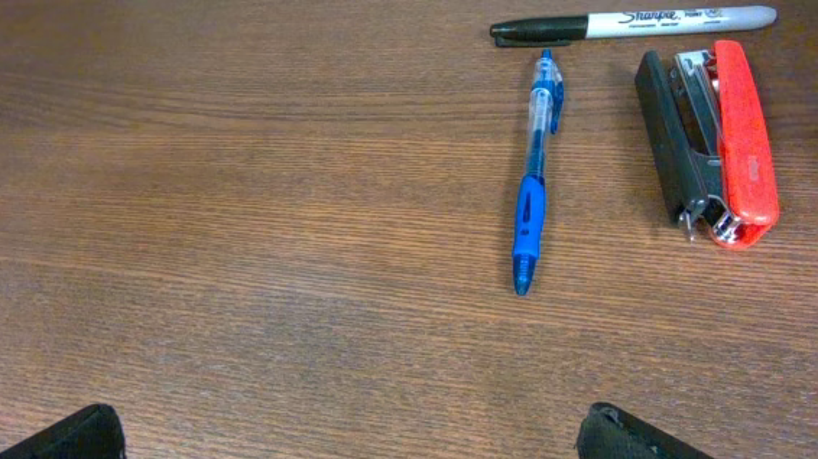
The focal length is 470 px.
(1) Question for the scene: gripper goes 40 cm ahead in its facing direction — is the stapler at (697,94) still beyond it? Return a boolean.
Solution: False
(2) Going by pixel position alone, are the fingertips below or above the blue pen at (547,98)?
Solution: Below
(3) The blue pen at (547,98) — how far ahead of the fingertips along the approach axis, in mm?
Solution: About 174 mm
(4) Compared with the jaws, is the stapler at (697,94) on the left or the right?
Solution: Right
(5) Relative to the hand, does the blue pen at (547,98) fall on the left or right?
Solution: Right
